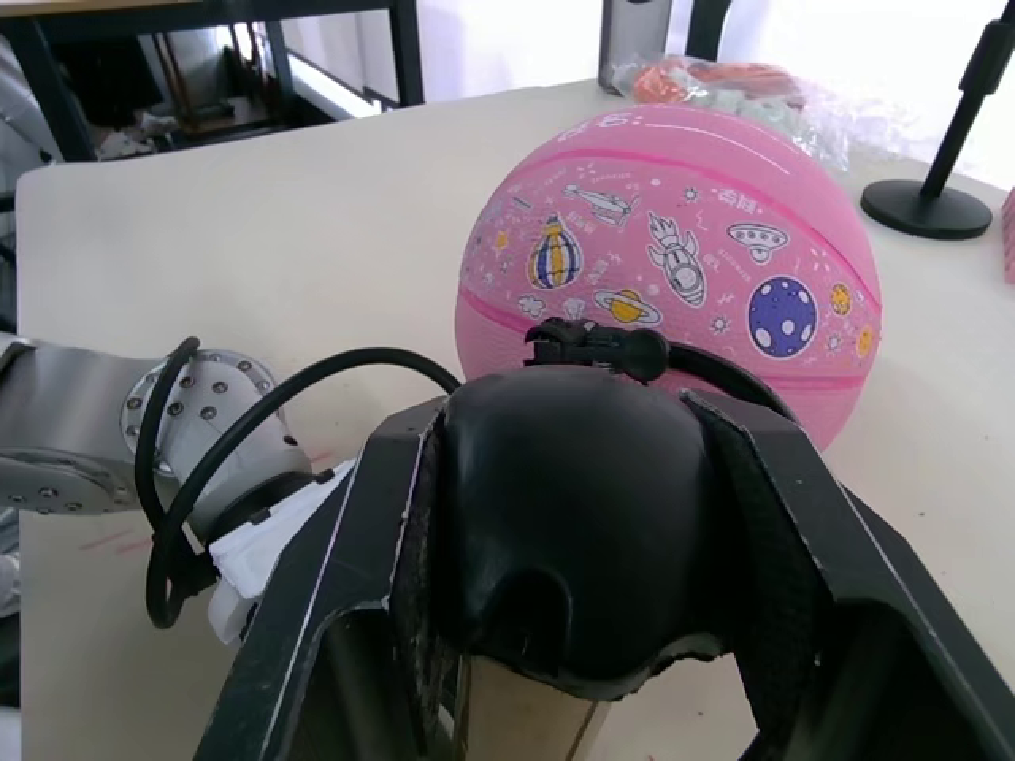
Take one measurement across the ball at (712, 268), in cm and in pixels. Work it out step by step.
Actual size ~ 15.9 cm
Endpoints: (478, 221), (881, 302)
Size in pixels = sqrt((881 - 478)**2 + (302 - 221)**2) = 411 px
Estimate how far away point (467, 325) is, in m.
0.259
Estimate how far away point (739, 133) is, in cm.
22.6
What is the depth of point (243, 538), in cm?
19.9
